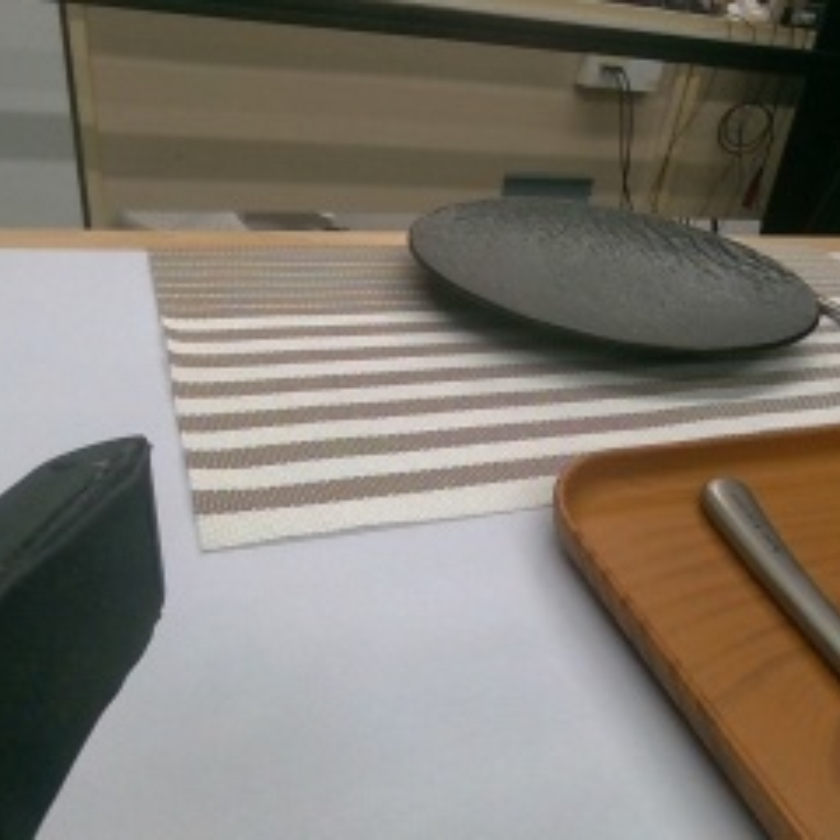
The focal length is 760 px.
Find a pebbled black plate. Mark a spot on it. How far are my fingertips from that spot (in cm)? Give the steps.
Where the fingertips would meet: pixel (490, 468), depth ≈ 11.4 cm
Pebbled black plate: pixel (617, 274), depth ≈ 41.7 cm
Forward = object depth − fingertip depth = 41.7 − 11.4 = 30.3 cm
Right of the fingertips ≈ 9.6 cm
Down from the fingertips ≈ -8.6 cm
Straight-line distance = √(forward² + right² + down²) = √(30.3² + 9.6² + (-8.6)²) = 32.9 cm
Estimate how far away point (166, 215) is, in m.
1.379
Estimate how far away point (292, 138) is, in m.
1.394
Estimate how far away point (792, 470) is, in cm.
27.2
